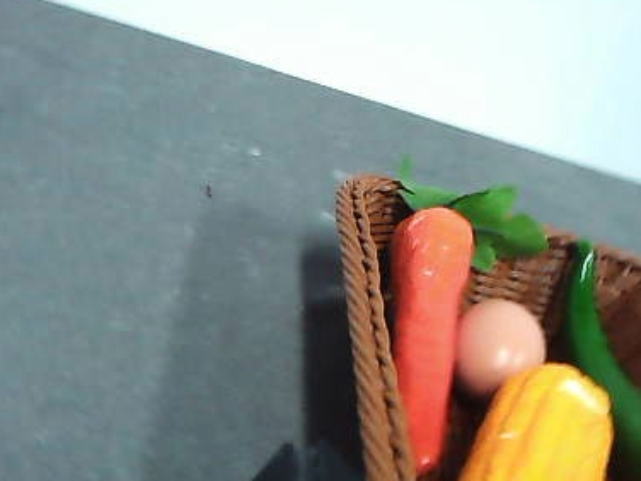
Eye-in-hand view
Find a green pepper and give the pixel. Don't guess: give 'null' if it isn't shown.

(635, 420)

Where in the image do you see the carrot, and how far from the camera (in centimetres)? Don't guess: give 'null' if it isn't shown.

(428, 330), 33 cm

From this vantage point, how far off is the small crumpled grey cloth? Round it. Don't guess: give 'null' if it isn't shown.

null

